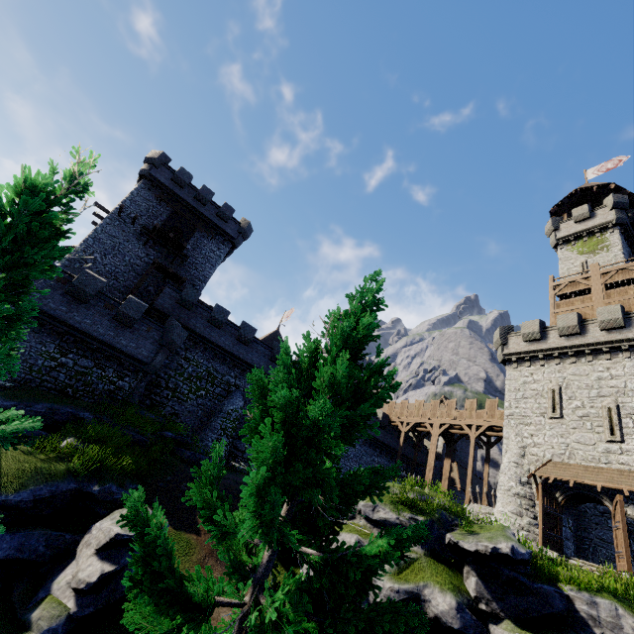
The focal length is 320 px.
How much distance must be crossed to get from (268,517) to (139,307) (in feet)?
71.8

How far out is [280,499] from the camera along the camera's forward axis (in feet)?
11.8

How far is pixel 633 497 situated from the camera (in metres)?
17.6

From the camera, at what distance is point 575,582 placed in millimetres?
12023

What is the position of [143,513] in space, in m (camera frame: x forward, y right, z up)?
(4.09, -2.24, -2.54)

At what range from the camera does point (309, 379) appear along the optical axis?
19.5ft

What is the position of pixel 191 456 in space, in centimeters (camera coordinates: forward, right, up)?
(2022, -799, -888)

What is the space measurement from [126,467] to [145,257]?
1927 cm

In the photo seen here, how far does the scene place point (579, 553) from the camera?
23.6 meters

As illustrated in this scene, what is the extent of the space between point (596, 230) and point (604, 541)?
2699 cm

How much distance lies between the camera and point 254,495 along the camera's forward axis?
371cm

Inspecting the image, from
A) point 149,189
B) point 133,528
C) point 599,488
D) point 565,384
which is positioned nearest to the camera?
point 133,528

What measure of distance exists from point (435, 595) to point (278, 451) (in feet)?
41.0

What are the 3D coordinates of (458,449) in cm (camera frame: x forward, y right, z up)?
(4488, 1998, -1872)

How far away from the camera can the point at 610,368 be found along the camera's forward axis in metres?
21.8

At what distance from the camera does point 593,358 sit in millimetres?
22859

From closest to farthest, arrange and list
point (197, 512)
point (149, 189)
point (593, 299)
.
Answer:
point (197, 512) < point (593, 299) < point (149, 189)

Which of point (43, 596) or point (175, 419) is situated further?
point (175, 419)

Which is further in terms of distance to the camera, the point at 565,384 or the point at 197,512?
the point at 565,384

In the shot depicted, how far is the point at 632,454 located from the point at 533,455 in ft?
17.1

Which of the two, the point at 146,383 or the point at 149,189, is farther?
the point at 149,189

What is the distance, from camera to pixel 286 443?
4371mm

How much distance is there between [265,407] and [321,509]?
203 cm
